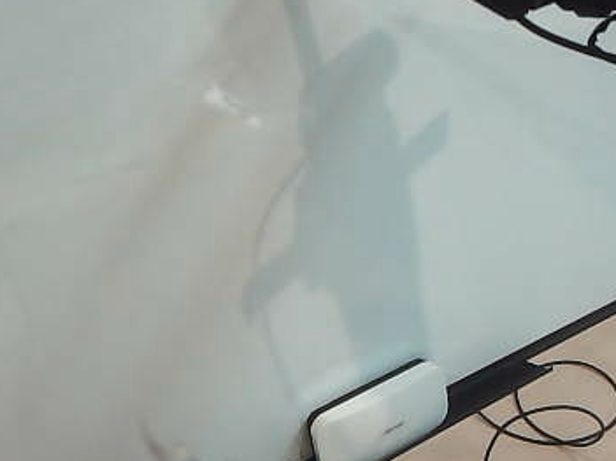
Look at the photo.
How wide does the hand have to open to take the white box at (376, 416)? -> about 65mm
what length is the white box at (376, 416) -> about 132mm
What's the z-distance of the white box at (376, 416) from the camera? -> about 668mm
